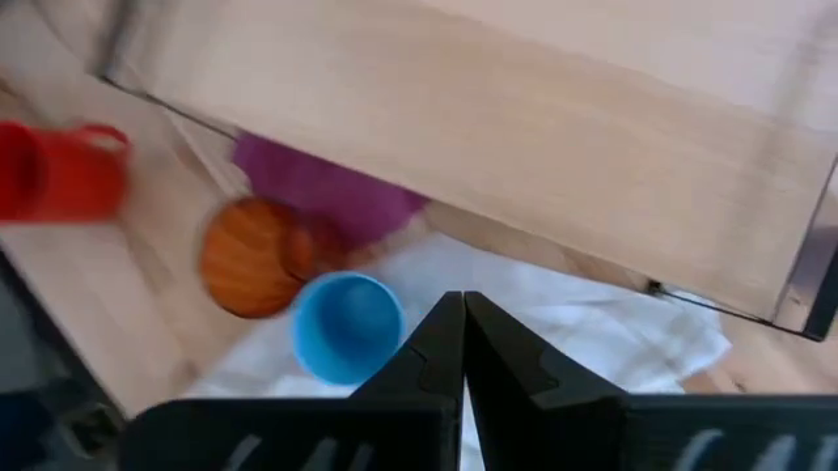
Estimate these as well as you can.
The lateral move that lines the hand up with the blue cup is 0.079 m left.
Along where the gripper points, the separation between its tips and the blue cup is 0.211 m.
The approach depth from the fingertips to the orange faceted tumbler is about 0.236 m.
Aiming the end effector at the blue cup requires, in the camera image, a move down.
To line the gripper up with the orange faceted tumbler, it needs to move 0.161 m left.
